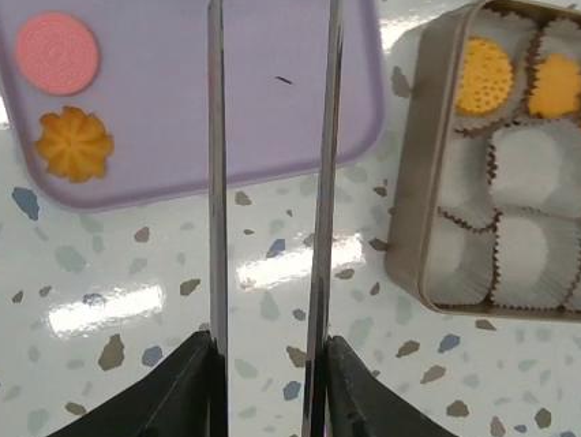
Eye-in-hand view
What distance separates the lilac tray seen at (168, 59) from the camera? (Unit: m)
0.321 m

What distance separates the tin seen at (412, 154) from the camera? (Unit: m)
0.339 m

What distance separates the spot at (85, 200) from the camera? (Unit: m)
0.324 m

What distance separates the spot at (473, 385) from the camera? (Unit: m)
0.396 m

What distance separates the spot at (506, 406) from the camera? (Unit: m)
0.405 m

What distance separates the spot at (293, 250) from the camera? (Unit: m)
0.355 m

